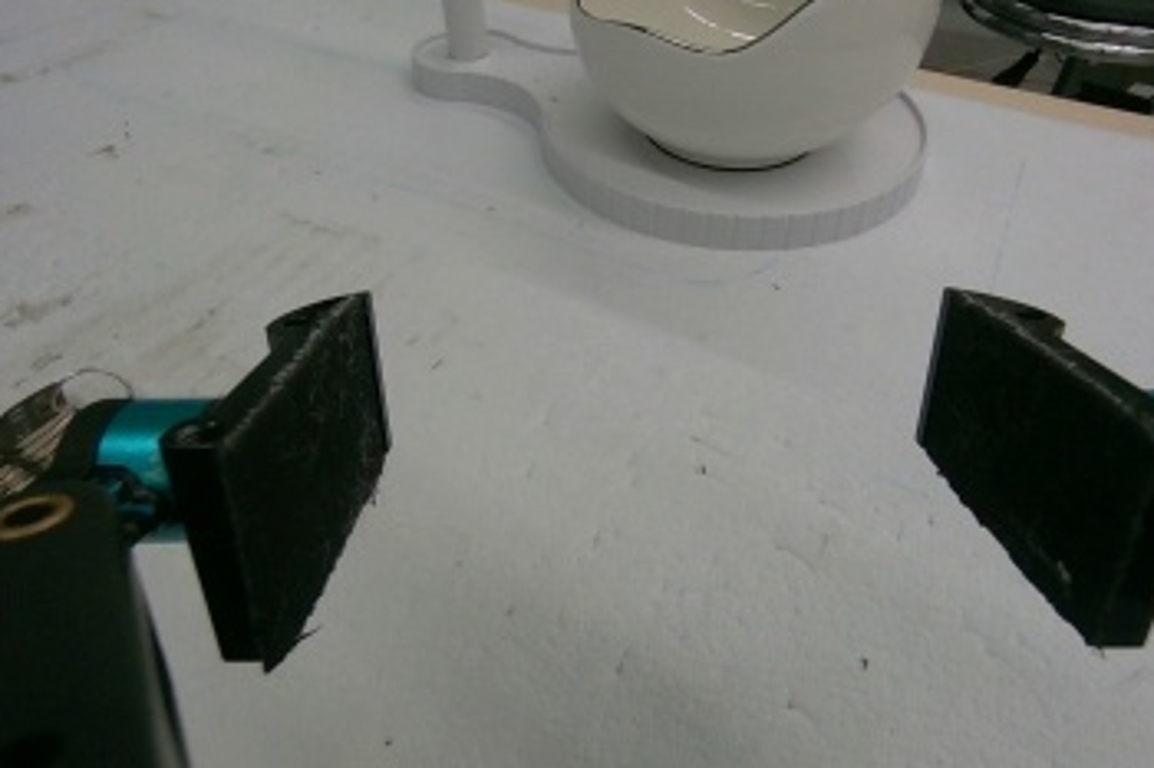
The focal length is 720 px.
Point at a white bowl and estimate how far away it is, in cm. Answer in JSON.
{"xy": [743, 67], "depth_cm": 22.8}
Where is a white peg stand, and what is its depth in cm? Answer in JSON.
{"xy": [809, 202], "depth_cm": 27.0}
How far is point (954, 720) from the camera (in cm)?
15.4
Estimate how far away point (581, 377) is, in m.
0.23
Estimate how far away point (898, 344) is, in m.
0.23
